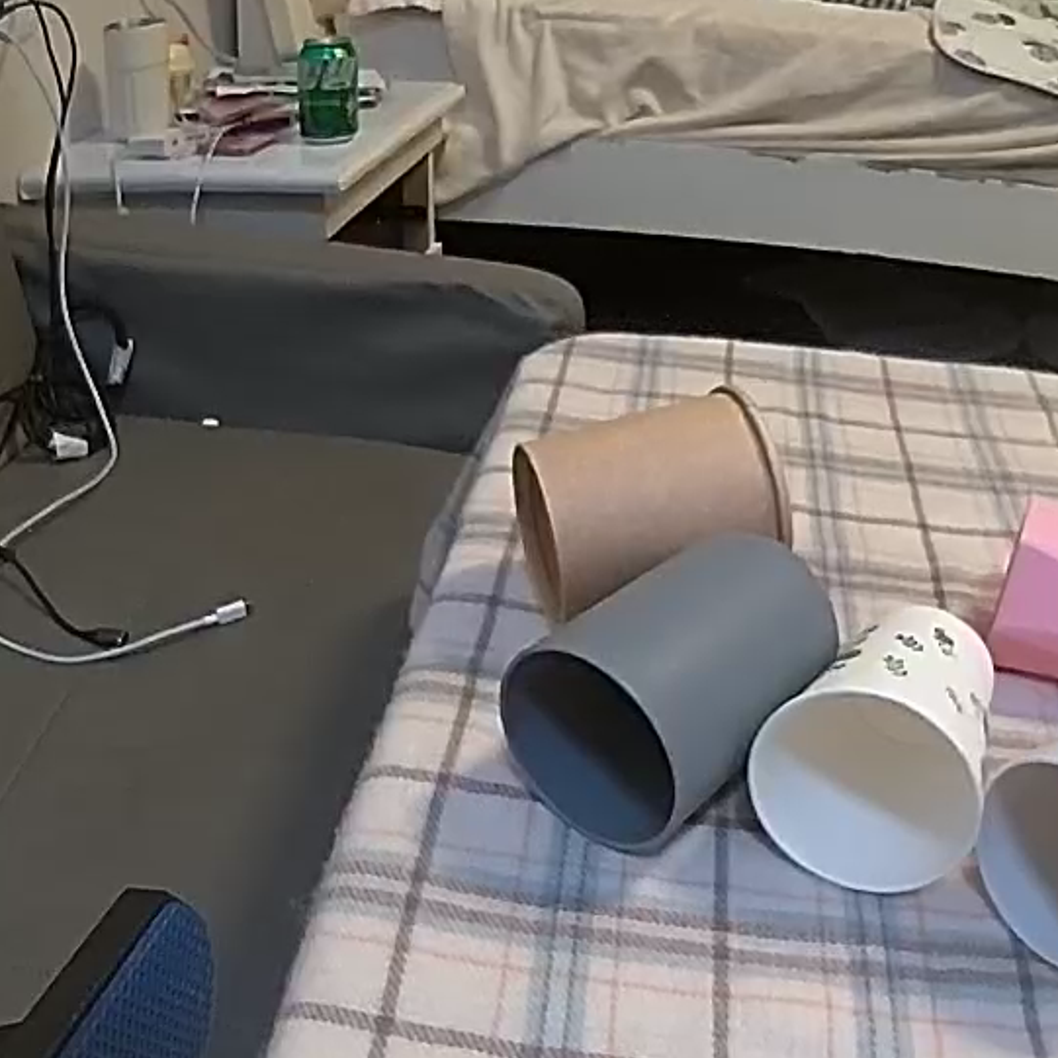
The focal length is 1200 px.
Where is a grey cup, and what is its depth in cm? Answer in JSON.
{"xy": [652, 685], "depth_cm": 34.5}
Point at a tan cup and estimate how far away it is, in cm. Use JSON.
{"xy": [609, 499], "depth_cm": 43.1}
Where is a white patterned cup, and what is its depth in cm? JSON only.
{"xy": [869, 765], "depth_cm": 35.2}
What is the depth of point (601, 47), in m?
1.592
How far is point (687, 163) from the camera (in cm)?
163.4
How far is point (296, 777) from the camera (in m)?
0.673
